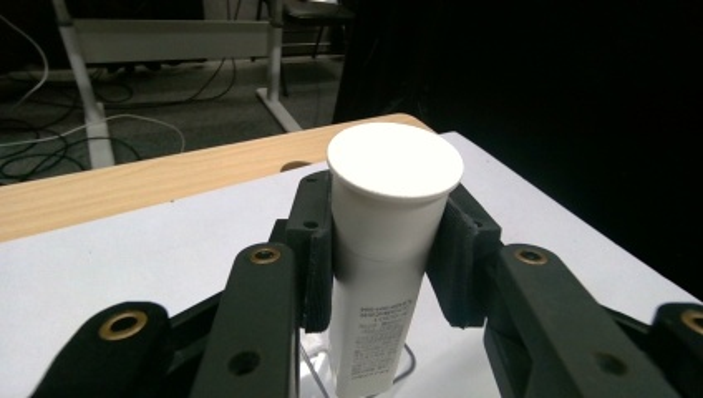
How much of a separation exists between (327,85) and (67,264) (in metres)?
1.851

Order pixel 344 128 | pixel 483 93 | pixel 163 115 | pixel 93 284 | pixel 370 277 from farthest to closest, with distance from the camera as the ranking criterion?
pixel 163 115
pixel 483 93
pixel 344 128
pixel 93 284
pixel 370 277

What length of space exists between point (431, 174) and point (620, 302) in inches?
14.04

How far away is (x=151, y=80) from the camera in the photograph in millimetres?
1681

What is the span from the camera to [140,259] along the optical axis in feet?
0.912

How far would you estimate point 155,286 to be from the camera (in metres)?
0.263

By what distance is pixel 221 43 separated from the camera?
58.34 inches

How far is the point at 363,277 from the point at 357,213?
0.021 m

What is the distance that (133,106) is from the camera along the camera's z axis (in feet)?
4.894

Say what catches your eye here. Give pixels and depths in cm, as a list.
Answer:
- white tube (390, 249): 8.7 cm

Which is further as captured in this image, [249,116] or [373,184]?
[249,116]

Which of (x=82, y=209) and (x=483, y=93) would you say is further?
(x=483, y=93)

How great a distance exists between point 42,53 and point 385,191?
2.051m

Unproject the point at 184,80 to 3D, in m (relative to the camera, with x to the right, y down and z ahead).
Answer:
(-0.810, -0.578, 1.740)

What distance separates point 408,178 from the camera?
0.080 m

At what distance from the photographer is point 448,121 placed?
109.5 centimetres

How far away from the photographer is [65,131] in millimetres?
1317

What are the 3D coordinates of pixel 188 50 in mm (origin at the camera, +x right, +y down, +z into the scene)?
(-654, -596, 1431)
